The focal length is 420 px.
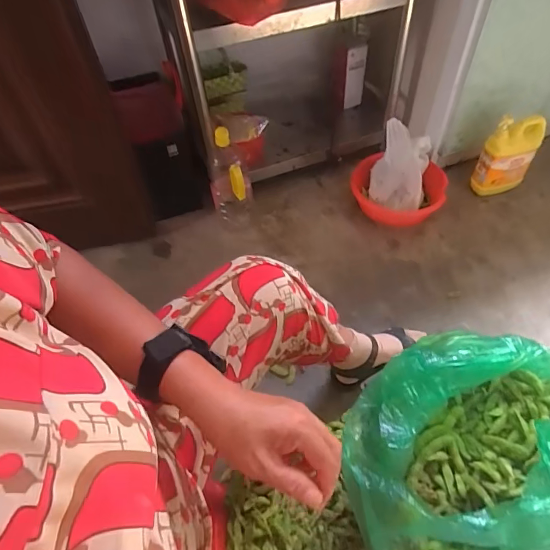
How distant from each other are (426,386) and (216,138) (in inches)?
28.60

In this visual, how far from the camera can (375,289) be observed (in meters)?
1.02

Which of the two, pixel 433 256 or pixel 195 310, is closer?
pixel 195 310

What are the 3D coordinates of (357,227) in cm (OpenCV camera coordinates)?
(23.2, -13.5, 117.8)

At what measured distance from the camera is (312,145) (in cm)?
122.3

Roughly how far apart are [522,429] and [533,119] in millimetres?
906

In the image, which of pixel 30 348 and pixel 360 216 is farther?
pixel 360 216

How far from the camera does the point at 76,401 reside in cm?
24.4

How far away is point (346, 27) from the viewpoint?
4.005ft

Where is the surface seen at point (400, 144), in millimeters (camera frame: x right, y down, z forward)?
(301, -313, 999)

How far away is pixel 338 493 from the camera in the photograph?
0.71 metres

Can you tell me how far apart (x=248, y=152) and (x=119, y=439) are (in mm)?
996

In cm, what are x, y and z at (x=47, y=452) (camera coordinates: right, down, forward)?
(-11.0, 8.6, 20.7)

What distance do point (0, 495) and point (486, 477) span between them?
50.0 centimetres

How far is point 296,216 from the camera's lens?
120.9cm

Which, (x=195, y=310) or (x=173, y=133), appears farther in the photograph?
(x=173, y=133)

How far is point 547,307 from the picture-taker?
3.042 feet

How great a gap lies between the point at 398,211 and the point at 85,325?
93.2cm

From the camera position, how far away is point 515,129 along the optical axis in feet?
3.48

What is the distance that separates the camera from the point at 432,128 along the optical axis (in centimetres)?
123.8

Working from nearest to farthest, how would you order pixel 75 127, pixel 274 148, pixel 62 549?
pixel 62 549 → pixel 75 127 → pixel 274 148

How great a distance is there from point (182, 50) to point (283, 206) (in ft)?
1.54

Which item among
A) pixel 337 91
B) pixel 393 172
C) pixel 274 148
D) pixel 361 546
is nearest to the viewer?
pixel 361 546
